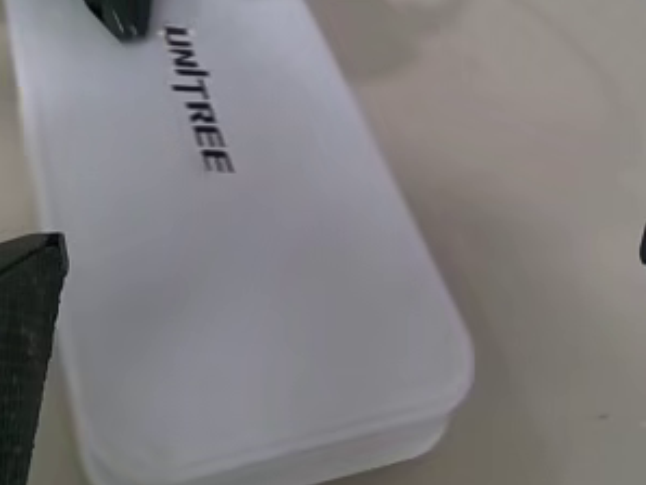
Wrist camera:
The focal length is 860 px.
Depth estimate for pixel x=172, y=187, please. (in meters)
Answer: Looks like 0.218 m.
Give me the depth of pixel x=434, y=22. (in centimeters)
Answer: It's roughly 29.2 cm from the lens.
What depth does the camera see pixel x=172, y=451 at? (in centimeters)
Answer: That's 17.4 cm.
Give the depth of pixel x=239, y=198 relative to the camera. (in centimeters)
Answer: 22.0 cm, roughly.
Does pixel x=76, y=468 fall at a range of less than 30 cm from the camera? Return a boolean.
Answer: true
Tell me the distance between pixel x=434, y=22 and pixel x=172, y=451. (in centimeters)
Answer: Roughly 18.1 cm.
